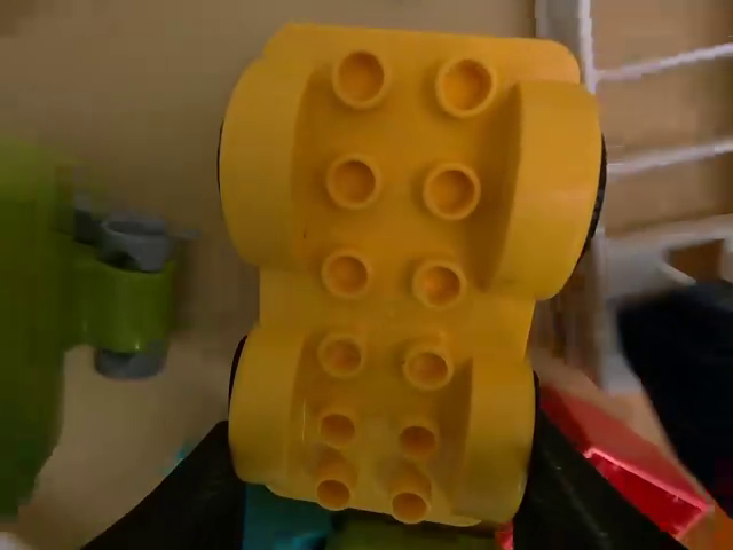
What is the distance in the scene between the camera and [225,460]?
70 millimetres

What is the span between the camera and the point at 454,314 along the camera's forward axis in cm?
7.4

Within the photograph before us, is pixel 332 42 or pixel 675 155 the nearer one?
pixel 332 42

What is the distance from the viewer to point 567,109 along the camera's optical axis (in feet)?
0.198

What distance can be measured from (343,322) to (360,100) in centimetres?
3.6

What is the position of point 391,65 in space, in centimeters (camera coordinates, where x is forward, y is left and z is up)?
(6.7, -0.2, 3.2)

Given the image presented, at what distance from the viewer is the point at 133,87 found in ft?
0.320

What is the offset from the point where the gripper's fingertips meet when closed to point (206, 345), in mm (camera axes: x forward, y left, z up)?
(22, 45, 17)

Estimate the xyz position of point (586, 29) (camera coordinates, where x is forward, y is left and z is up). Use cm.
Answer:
(8.3, -4.0, 4.7)

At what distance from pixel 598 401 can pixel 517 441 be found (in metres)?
0.059

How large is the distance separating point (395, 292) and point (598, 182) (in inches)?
1.34

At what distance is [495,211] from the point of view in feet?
0.223

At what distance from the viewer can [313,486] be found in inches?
3.23

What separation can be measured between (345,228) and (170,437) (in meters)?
0.094

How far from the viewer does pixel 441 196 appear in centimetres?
6.8

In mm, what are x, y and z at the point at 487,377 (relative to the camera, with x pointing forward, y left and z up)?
(73, -18, -16)

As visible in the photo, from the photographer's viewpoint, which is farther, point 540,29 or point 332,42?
point 540,29

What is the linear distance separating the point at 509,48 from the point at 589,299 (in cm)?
5.7

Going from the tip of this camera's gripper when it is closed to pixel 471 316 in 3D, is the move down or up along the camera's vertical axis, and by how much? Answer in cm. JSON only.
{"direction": "up", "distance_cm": 2.8}

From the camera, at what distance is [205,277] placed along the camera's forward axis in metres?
0.111

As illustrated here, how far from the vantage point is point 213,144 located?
0.331 ft

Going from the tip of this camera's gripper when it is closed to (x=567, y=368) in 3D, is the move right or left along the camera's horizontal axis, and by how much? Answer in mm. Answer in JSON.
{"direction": "right", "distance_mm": 48}

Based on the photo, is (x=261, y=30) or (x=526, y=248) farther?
(x=261, y=30)

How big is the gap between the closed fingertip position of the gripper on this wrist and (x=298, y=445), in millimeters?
22
